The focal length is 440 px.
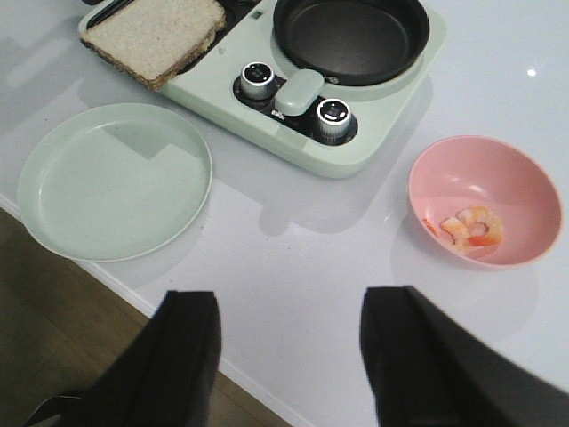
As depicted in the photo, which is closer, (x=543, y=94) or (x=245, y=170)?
(x=245, y=170)

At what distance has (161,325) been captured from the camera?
0.095 m

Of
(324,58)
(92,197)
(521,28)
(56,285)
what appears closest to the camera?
(92,197)

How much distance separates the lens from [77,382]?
3.461 feet

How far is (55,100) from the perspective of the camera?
50.4 centimetres

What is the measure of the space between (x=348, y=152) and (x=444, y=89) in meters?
0.203

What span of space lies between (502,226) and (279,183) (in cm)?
22.0

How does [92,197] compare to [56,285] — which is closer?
[92,197]

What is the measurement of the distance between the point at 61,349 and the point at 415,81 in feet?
3.453

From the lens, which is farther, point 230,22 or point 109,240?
point 230,22

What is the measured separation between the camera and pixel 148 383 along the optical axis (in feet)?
0.257

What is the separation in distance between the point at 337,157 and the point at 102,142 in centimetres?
25.2

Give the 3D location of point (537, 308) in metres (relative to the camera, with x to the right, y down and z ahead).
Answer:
(0.231, 0.095, 0.398)

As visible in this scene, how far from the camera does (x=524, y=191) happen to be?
417 millimetres

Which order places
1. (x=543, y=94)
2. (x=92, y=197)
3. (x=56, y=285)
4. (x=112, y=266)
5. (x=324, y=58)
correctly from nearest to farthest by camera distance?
(x=112, y=266)
(x=92, y=197)
(x=324, y=58)
(x=543, y=94)
(x=56, y=285)

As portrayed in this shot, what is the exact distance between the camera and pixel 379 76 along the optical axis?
0.432 m

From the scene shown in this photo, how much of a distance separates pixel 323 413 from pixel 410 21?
40.5 centimetres

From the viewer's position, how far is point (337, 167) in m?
0.404

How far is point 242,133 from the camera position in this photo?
44.3 centimetres

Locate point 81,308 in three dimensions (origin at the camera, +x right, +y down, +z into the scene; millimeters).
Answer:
(-518, 272, 1141)

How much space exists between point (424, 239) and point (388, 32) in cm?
24.3

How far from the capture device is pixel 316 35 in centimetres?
48.4

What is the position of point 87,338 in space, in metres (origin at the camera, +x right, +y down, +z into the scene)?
(-0.486, 0.338, 1.105)
